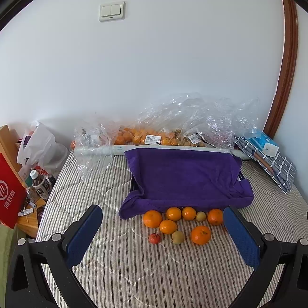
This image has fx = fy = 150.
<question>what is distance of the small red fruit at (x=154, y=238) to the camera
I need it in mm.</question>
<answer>255 mm</answer>
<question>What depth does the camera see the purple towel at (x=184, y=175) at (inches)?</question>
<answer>16.7 in</answer>
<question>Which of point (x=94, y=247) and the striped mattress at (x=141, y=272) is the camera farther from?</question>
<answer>Point (x=94, y=247)</answer>
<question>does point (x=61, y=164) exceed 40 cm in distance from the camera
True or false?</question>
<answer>True</answer>
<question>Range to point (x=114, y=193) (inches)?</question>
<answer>14.5 in</answer>
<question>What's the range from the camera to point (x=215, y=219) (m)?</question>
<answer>0.283 m</answer>
